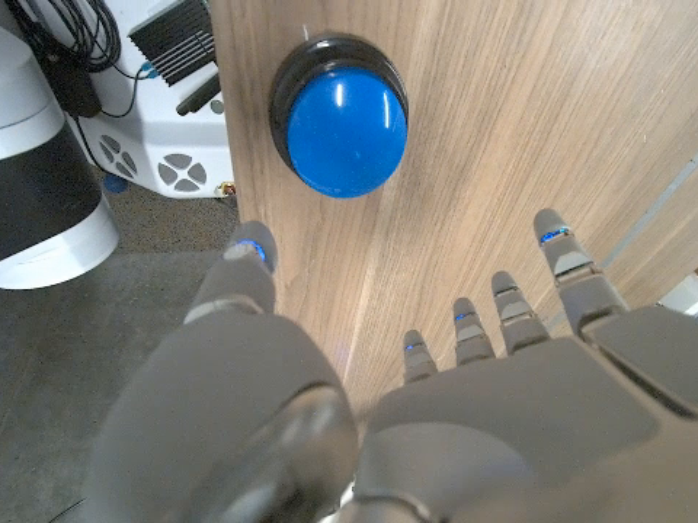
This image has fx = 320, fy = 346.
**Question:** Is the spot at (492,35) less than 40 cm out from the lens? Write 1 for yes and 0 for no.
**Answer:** 1

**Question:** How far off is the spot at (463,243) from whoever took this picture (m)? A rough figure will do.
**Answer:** 0.32 m

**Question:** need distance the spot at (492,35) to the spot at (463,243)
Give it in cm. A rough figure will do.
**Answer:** 17 cm

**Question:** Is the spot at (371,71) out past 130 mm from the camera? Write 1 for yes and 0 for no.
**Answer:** 1

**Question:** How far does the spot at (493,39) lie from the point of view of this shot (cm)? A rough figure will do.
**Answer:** 20 cm

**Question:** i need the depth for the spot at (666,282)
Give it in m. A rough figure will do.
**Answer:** 0.51 m

